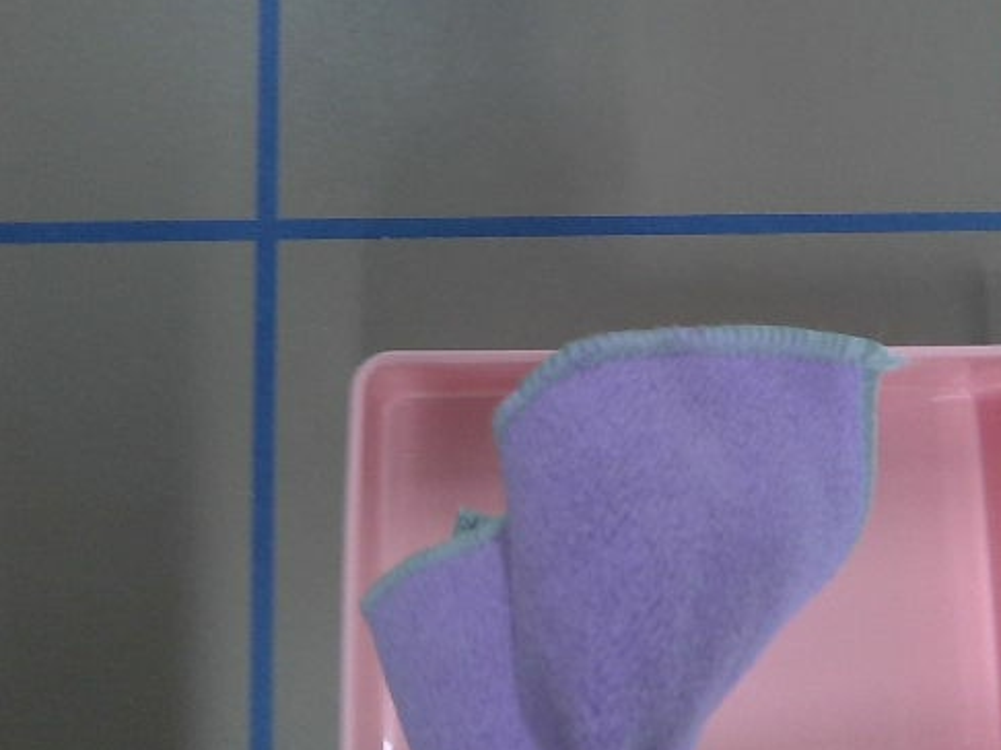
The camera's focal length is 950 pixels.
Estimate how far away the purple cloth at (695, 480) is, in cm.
18.0
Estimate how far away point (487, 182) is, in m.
0.48
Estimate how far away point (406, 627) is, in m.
0.20
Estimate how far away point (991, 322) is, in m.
0.50
